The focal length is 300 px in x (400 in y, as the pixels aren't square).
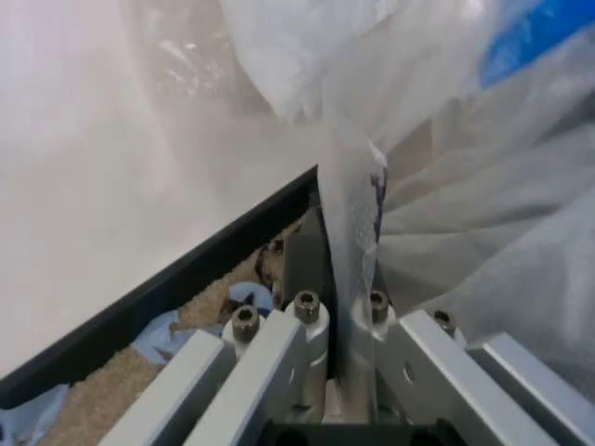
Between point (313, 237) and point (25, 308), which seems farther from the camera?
point (25, 308)

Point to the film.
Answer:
(353,279)

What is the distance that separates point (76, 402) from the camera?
299 mm

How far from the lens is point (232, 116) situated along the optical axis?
299 millimetres

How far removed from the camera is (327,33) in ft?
0.69

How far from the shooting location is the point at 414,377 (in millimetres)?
76

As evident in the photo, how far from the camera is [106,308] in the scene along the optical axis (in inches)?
11.85

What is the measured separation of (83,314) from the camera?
288 millimetres

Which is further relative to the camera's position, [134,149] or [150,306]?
[150,306]

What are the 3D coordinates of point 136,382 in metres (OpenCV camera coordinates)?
(-0.166, 0.123, 0.312)

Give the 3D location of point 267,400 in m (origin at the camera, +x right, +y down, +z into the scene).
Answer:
(-0.006, 0.028, 0.065)

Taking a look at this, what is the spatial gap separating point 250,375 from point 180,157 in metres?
0.25

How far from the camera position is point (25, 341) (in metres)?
0.26

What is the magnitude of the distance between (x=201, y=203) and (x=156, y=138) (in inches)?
2.89

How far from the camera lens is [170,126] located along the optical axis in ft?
0.86

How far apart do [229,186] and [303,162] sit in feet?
0.35

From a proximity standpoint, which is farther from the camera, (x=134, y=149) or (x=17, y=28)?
(x=134, y=149)

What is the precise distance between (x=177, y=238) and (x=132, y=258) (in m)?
0.04
